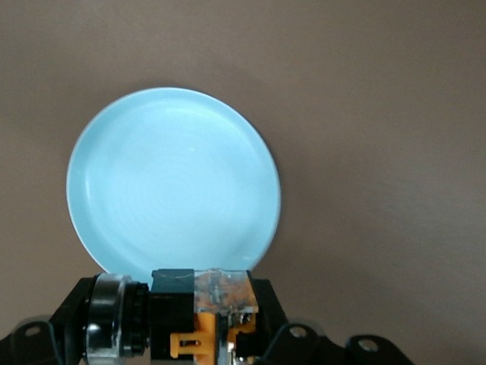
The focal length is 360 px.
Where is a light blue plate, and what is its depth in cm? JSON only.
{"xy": [172, 185], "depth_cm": 31.4}
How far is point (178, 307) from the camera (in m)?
0.13
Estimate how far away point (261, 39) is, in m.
0.29
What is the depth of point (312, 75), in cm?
28.7
